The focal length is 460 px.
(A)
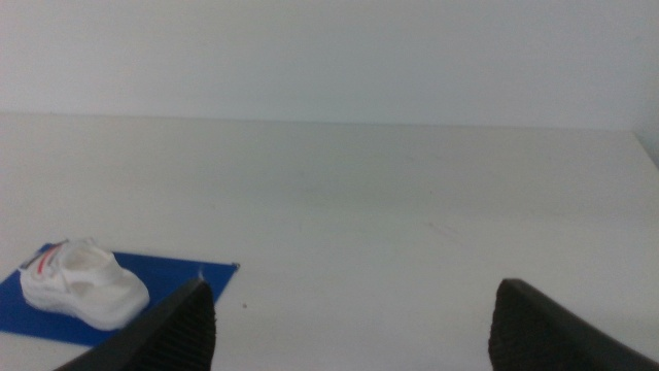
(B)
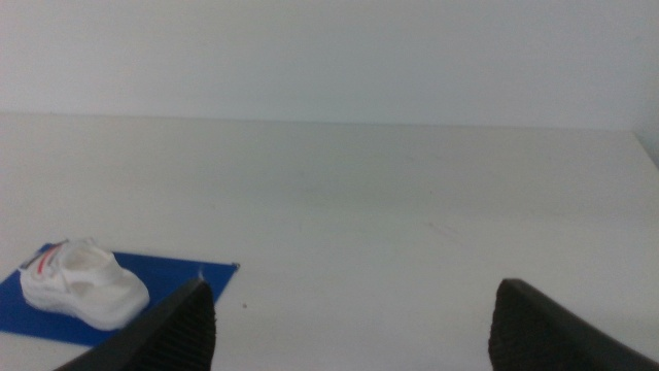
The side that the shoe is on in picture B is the left.
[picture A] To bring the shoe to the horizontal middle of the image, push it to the right.
